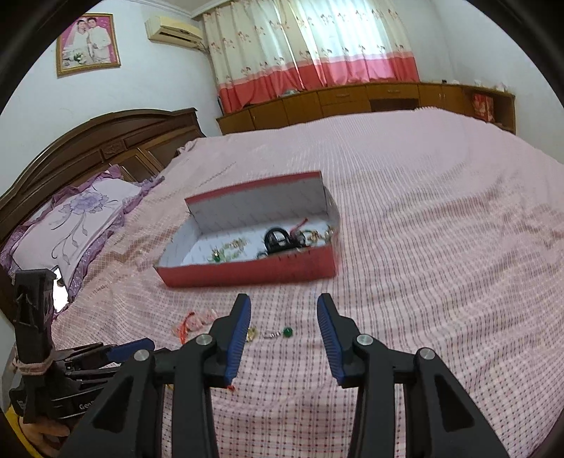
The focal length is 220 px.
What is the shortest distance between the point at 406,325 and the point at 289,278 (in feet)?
0.479

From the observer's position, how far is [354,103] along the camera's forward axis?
176.7 cm

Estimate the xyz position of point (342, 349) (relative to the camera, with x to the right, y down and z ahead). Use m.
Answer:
(0.023, 0.040, 0.074)

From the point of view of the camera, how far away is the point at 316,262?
24.7 centimetres

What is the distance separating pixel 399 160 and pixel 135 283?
64.9 centimetres

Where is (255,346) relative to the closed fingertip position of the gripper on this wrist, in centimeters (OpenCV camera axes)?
(-2.9, 6.5, 6.9)

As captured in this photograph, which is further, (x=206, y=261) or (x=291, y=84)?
(x=291, y=84)

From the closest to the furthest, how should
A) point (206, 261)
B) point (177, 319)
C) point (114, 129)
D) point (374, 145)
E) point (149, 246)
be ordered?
1. point (177, 319)
2. point (206, 261)
3. point (149, 246)
4. point (374, 145)
5. point (114, 129)

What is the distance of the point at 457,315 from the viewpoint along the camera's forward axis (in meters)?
0.149

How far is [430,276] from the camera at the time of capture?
0.201 meters

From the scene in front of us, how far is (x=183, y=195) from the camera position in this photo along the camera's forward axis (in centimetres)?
70.8

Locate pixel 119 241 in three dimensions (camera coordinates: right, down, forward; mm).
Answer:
(-491, -10, 515)

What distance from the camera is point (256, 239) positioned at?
370mm

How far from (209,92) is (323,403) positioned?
2704 millimetres

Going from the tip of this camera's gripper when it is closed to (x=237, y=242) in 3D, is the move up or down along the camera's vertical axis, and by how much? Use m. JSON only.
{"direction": "up", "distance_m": 0.040}

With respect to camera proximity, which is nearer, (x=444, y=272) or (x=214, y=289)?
(x=444, y=272)

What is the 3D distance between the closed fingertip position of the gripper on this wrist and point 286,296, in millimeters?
119

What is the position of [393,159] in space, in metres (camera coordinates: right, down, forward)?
(0.278, -0.216, 0.467)

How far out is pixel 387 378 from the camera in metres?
0.055

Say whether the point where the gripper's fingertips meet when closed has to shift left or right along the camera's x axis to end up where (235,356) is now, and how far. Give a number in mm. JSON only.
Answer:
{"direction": "left", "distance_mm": 21}

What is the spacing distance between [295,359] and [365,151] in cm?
57.6

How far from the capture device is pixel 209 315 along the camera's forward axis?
0.801 feet

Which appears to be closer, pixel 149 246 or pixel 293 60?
pixel 149 246

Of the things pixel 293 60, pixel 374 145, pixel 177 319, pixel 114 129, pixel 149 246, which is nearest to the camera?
pixel 177 319

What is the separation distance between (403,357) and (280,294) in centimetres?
18.9

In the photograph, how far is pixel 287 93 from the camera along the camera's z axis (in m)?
1.920

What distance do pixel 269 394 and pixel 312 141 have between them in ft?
2.772
